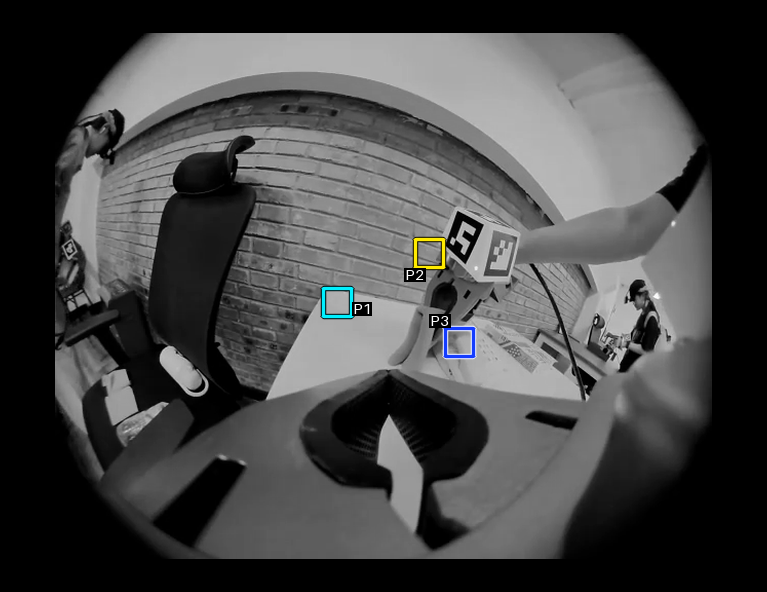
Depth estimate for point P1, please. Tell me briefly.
Estimated at 44.2 cm.
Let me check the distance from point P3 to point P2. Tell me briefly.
~39.7 cm
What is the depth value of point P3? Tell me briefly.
Depth: 25.9 cm.
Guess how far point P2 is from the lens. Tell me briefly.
Estimated at 57.1 cm.
